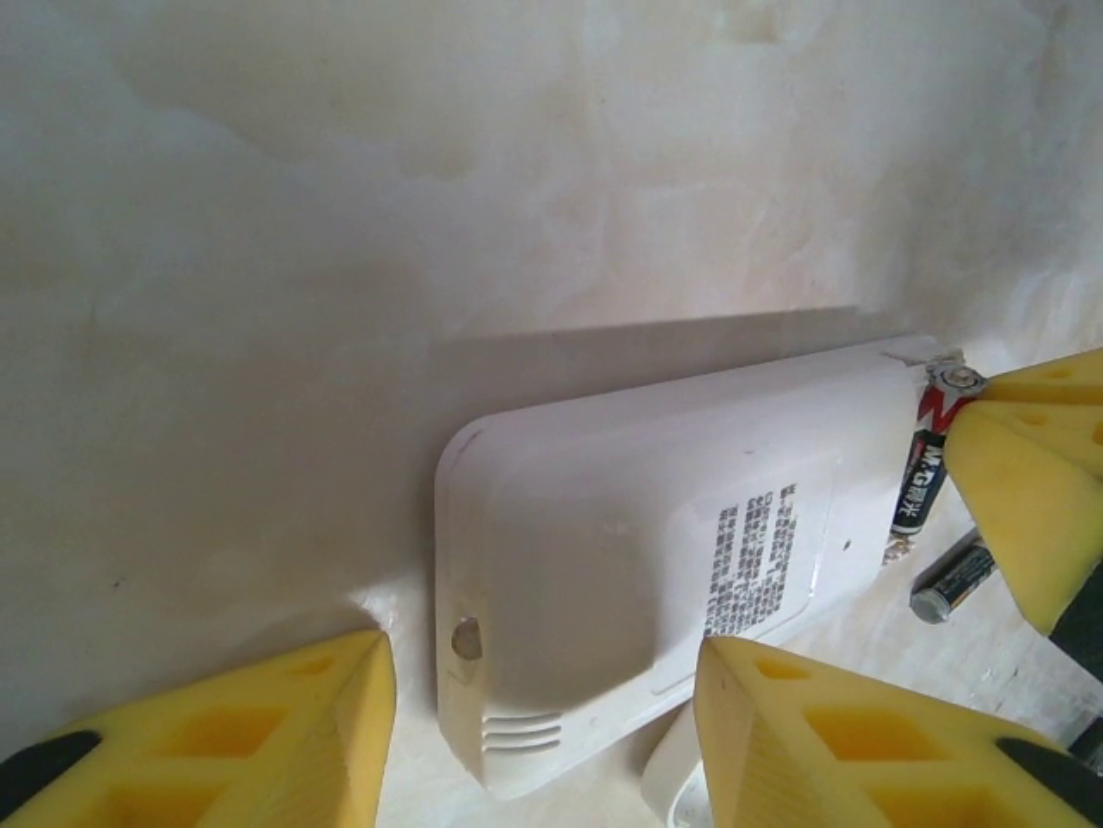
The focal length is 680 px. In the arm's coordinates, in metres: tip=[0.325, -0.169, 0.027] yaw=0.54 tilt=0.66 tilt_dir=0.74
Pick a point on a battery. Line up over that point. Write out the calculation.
Battery: pixel (955, 383)
Going straight down, the gripper lands at: (545, 667)
Error right in the image ~ 0.096 m
Error up in the image ~ 0.026 m
Image right, in the arm's axes = (cos(yaw), sin(yaw)) = (cos(0.54), sin(0.54)) = (0.858, 0.514)
Image up, in the arm's axes = (-sin(yaw), cos(yaw)) = (-0.514, 0.858)
Move = error right * image right + error up * image up = 0.096 * (0.858, 0.514) + 0.026 * (-0.514, 0.858) = (0.069, 0.072) m
Goal = tip + move = (0.325, -0.169) + (0.069, 0.072) = (0.394, -0.097) m
Length of the move = sqrt(0.069**2 + 0.072**2) = 0.100 m
Lined up to begin with (within 0.02 m)? 0.100 >= 0.02, so no
